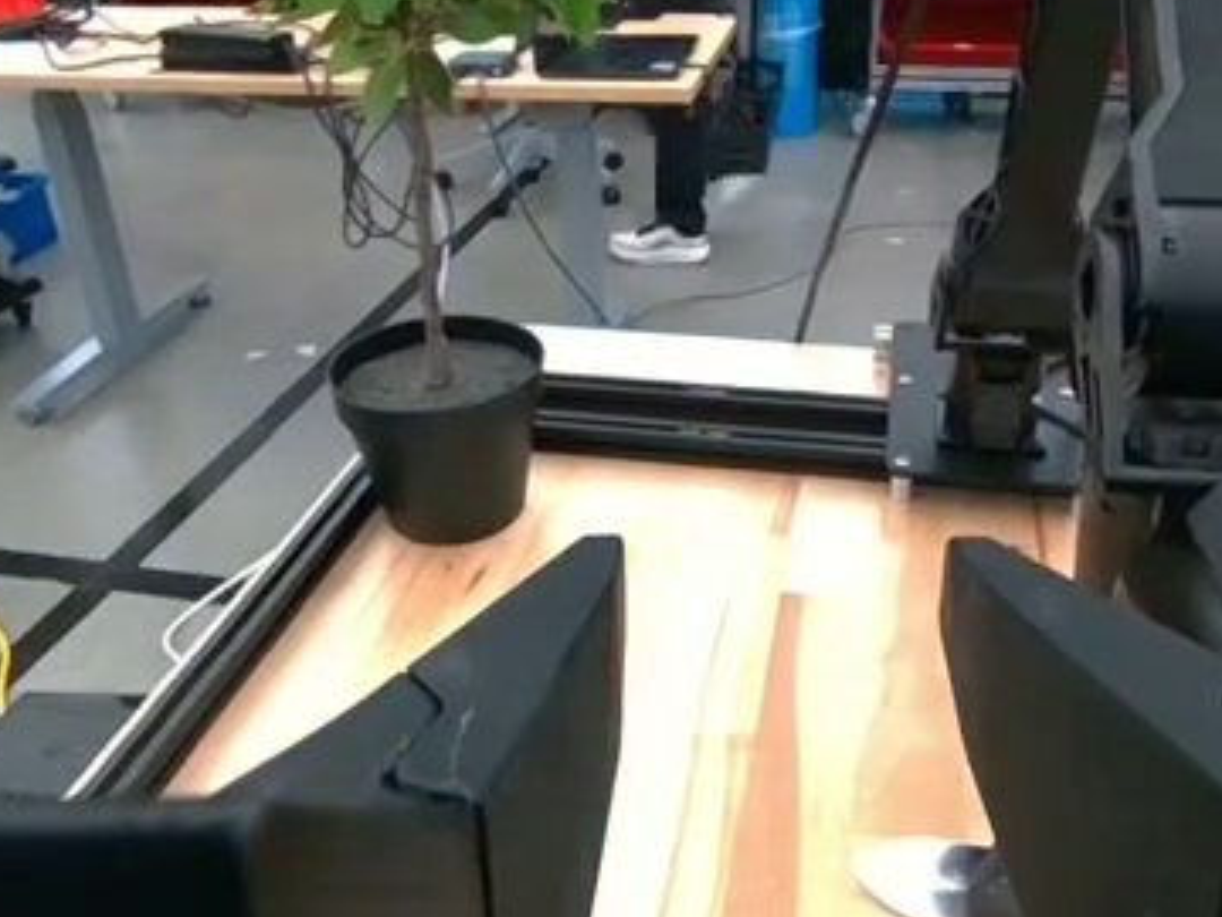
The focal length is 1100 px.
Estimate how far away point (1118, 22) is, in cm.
48.8
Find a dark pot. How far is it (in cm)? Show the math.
Location: (446, 450)
Edges: (351, 429), (531, 429)
Size in pixels = 531 − 351 = 180 px
Actual size ≈ 9.7 cm
Distance from the camera = focal length × actual size / size in pixels = 1100 × 9.7 / 180 = 59.3 cm
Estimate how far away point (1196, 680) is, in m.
0.073
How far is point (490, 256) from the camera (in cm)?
322.2
